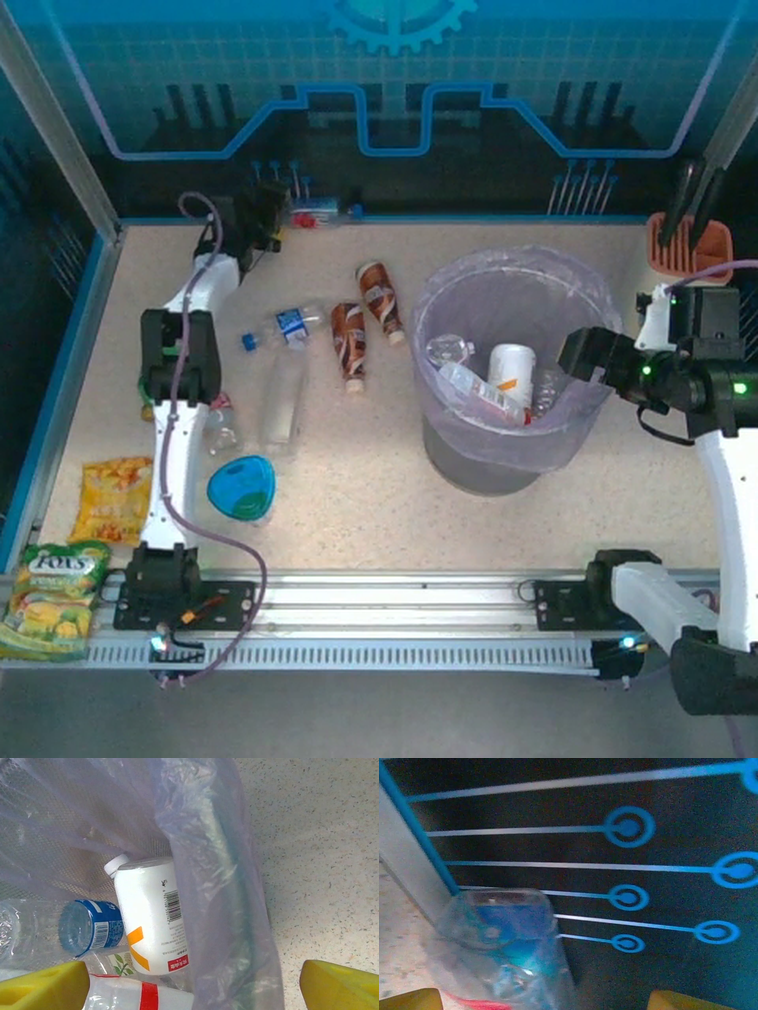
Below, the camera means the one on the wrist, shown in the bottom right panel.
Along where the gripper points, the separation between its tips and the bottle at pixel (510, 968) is 1.8 centimetres.
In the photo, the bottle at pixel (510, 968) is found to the left of the gripper.
